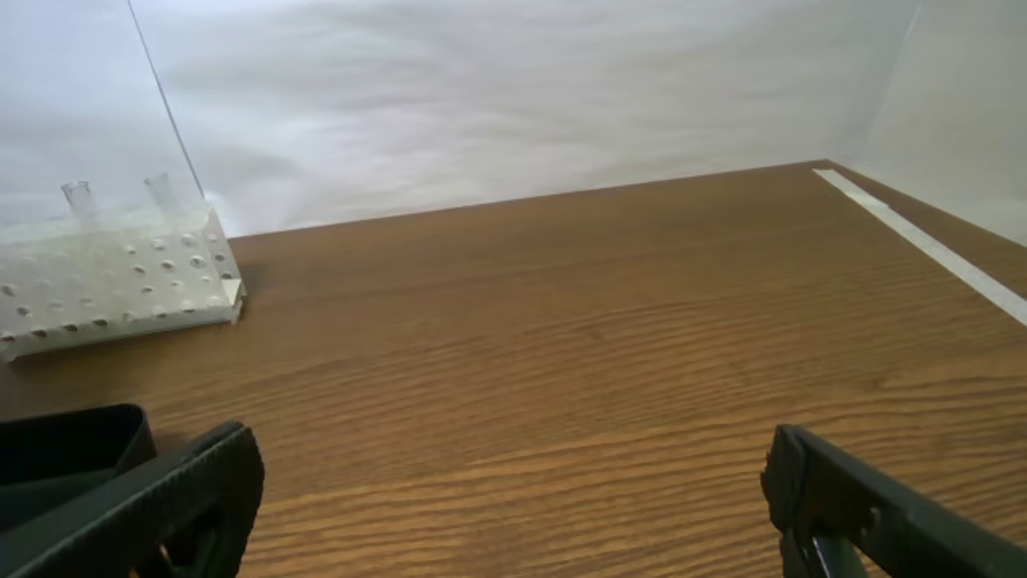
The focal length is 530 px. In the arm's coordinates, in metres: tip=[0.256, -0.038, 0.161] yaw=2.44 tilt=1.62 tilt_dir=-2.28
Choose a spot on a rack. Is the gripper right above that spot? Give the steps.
Rack: at (113, 278)
Going straight down, the gripper lands: below the image
Gap right in the image ≈ -0.342 m
Gap up in the image ≈ 0.268 m
Image right, in the arm's axes = (cos(yaw), sin(yaw)) = (cos(2.44), sin(2.44)) = (-0.764, 0.645)
Image up, in the arm's axes = (-sin(yaw), cos(yaw)) = (-0.645, -0.764)
Move = gap right * image right + gap up * image up = -0.342 * (-0.764, 0.645) + 0.268 * (-0.645, -0.764) = (0.088, -0.425) m
Target = tip + move = (0.256, -0.038) + (0.088, -0.425) = (0.344, -0.463) m
Length of the move = sqrt(0.088^2 + (-0.425)^2) = 0.434 m
Lined up (within 0.02 m)? 0.434 >= 0.02, so no
